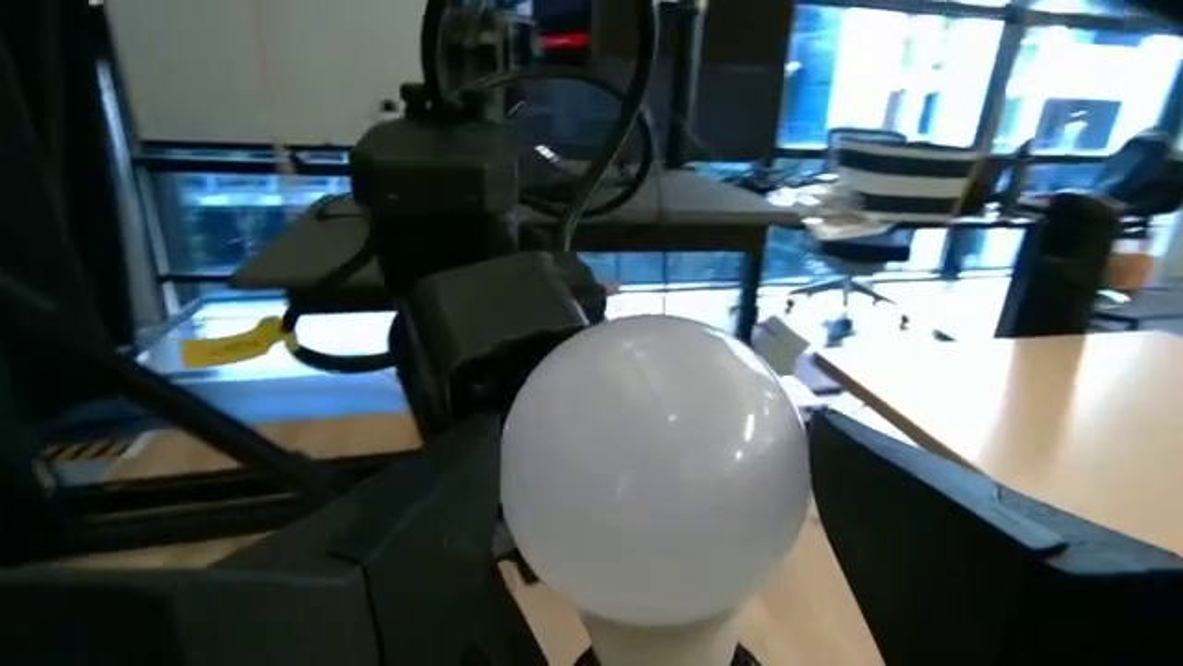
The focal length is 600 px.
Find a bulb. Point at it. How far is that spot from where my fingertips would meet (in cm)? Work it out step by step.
Where the fingertips would meet: at (661, 436), depth ≈ 10.9 cm
Bulb: at (655, 459), depth ≈ 9.1 cm
Forward = object depth - fingertip depth = 9.1 - 10.9 = -1.8 cm
Right of the fingertips ≈ -0.3 cm
Down from the fingertips ≈ 0.0 cm
Straight-line distance = sqrt(forward^2 + right^2 + down^2) = sqrt((-1.8)^2 + (-0.3)^2 + 0.0^2) = 1.8 cm
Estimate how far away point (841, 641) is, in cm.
39.8
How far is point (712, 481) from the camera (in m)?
0.09
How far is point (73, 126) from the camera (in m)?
2.13
